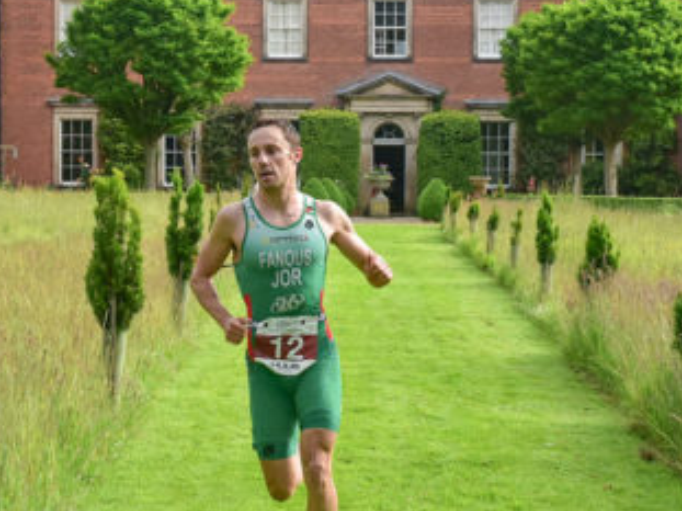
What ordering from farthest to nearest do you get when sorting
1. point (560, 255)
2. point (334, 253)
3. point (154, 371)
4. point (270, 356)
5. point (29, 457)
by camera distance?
point (334, 253) → point (560, 255) → point (154, 371) → point (29, 457) → point (270, 356)

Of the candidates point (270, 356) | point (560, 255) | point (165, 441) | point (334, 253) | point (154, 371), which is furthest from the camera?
point (334, 253)

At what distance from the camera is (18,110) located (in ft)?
129

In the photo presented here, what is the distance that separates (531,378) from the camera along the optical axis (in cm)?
1043

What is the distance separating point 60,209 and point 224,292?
7.99 m

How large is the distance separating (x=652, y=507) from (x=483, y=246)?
50.5 feet

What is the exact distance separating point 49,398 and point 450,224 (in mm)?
19942

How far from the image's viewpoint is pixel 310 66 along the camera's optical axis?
39.3 meters

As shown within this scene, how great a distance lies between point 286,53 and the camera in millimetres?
39318

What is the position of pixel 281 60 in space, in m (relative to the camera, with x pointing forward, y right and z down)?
(39.33, -1.76, -5.81)

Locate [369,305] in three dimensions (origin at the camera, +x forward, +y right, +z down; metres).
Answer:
(14.87, 0.32, 0.56)

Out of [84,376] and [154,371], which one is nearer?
[84,376]

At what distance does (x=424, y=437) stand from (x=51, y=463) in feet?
8.38

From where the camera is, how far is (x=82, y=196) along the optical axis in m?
27.7

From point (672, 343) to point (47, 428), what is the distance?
4.05m

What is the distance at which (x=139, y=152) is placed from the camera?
1538 inches

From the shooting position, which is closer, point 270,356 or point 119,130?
point 270,356

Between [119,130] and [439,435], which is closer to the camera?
[439,435]

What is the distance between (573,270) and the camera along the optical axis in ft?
51.4

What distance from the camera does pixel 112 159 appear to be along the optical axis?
39.0 meters

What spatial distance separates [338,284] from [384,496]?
1039cm

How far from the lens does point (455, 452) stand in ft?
26.0

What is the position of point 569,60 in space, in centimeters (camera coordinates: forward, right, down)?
(3326, 576, -492)
